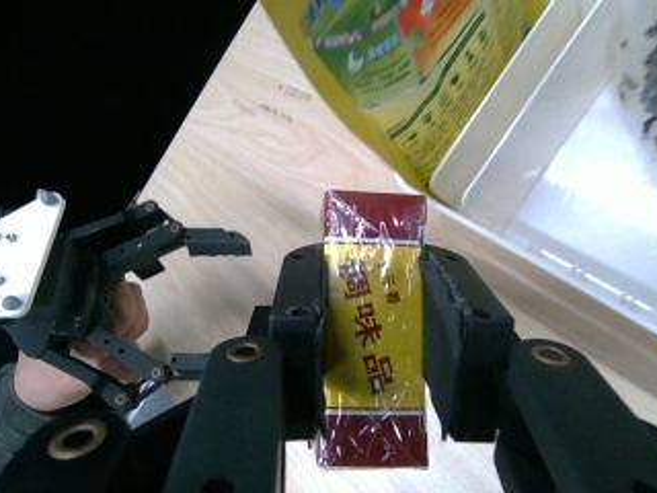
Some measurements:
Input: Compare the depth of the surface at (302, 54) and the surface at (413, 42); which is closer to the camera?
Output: the surface at (302, 54)
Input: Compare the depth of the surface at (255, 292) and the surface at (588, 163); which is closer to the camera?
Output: the surface at (588, 163)
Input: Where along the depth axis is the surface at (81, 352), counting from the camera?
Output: about 255 millimeters
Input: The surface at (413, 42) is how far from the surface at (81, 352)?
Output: about 241 millimeters
